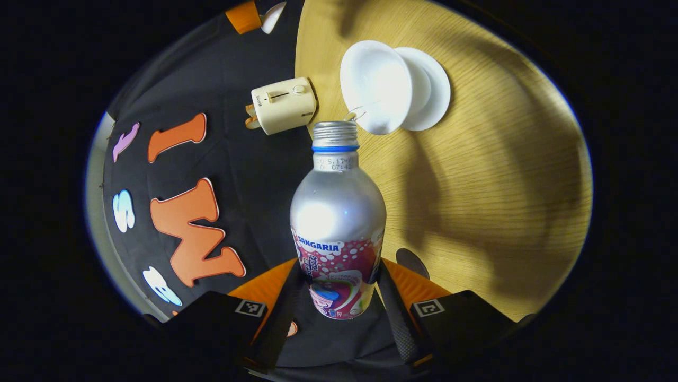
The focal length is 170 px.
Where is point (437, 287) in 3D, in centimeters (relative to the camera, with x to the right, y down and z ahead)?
(6.5, 6.9, 8.1)

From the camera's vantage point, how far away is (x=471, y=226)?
0.118 meters

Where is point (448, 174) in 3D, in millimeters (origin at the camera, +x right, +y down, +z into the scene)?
(101, -20, 130)

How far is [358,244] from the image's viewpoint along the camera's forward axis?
9.0cm

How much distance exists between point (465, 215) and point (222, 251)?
0.570m

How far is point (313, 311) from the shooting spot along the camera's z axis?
0.450 metres

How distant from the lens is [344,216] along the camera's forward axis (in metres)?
0.086

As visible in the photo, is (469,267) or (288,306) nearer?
(288,306)

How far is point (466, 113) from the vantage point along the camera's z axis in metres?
0.086

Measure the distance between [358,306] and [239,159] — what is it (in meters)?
0.549

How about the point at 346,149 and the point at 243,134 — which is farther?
the point at 243,134

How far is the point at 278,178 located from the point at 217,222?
0.254m

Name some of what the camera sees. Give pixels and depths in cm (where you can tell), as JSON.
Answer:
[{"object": "water bottle", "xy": [337, 223]}, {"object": "wooden table", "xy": [492, 175]}, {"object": "teacup", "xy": [377, 87]}, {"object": "dark round coaster", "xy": [412, 262], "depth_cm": 23.2}]

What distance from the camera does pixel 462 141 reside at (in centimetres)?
10.4

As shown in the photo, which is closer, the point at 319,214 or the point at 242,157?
the point at 319,214

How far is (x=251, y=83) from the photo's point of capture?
0.397 meters

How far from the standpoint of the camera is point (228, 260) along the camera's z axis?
39.8 centimetres

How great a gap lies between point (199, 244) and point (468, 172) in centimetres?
63.4
